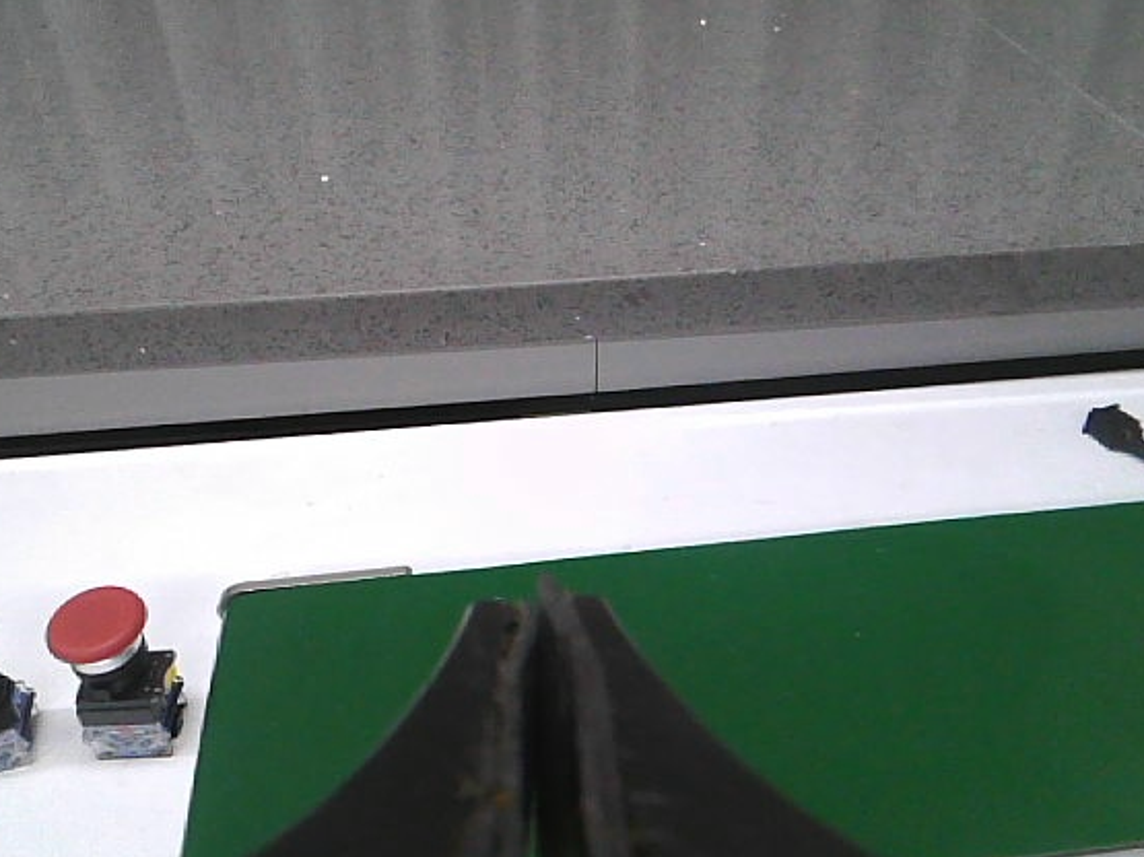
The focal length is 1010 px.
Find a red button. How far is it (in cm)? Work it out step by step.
Pixel: (97, 623)
Opposite edges: (48, 625), (143, 625)
Size in the image = 143 − 48 = 95 px
Physical size ≈ 3.8 cm
Depth = focal length × physical size ÷ size in the image = 1010 × 3.8 ÷ 95 = 40.4 cm
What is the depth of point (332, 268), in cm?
57.9
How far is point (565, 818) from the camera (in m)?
0.095
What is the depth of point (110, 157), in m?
0.710
